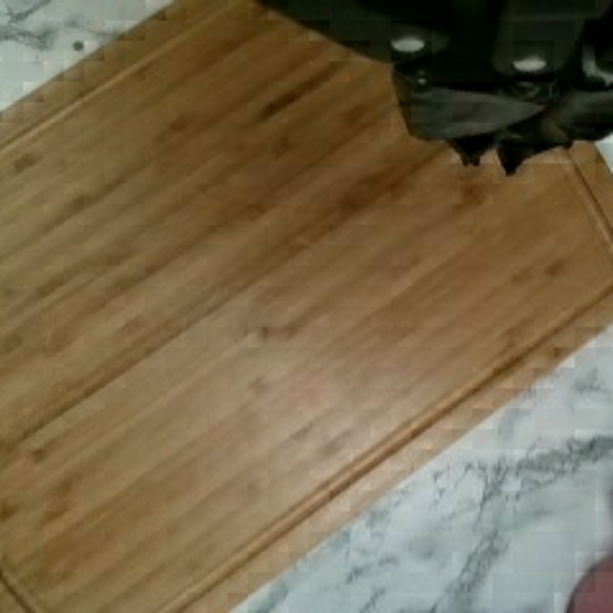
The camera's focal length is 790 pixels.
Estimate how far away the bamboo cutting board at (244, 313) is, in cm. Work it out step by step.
Real size ≈ 29.7 cm
Opposite edges: (81, 65), (368, 502)
Size in pixels = √((368 - 81)² + (502 - 65)²) = 523 px
Depth = focal length · real size / size in pixels = 790 · 29.7 / 523 = 44.9 cm
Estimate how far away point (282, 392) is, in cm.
43.4
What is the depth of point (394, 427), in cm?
43.6
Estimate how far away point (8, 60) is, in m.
0.467
